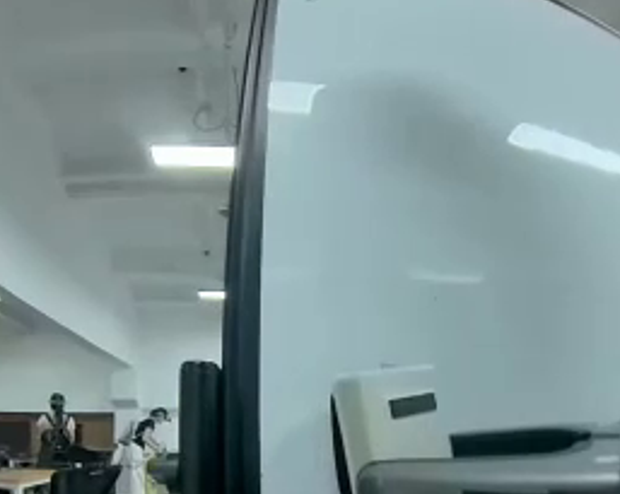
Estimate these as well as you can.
estimated depth of the whiteboard @ (x=515, y=290) - 0.9 feet
spatial distance the whiteboard @ (x=515, y=290) to the spot at pixel (x=162, y=54) - 10.0 feet
depth to the spot at pixel (x=162, y=54) - 8.6 feet
viewer distance to the spot at pixel (x=114, y=95) - 9.4 feet
the spot at pixel (x=370, y=234) range from camera - 0.9 feet
estimated depth of the spot at pixel (x=230, y=78) - 9.4 feet
d(the spot at pixel (x=230, y=78), the spot at pixel (x=114, y=95)) - 3.2 feet
